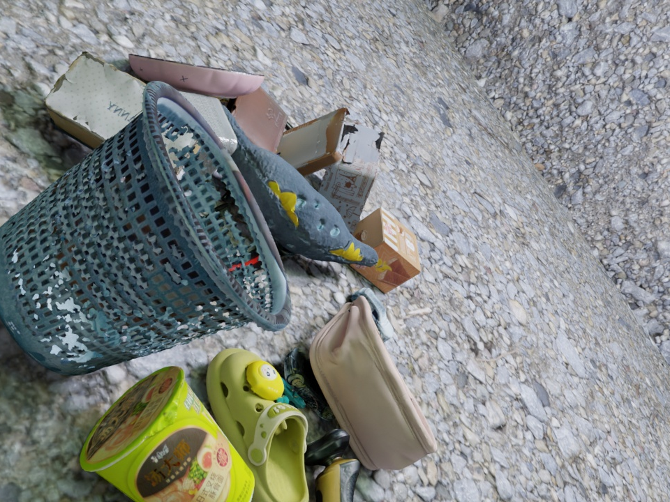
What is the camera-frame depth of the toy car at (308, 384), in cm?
78.3
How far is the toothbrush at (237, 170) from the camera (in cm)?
96.4
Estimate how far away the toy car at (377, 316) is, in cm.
98.9
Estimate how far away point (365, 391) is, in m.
0.801
